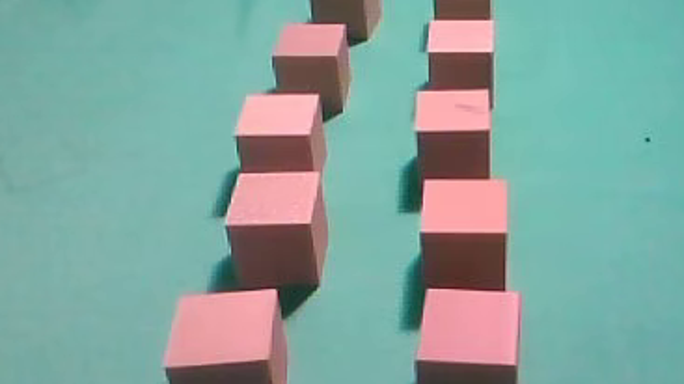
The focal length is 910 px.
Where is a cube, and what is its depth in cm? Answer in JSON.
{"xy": [228, 345], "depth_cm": 26.2}
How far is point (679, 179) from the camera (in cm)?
37.9
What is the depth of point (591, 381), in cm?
29.2
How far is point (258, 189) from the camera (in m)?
0.325
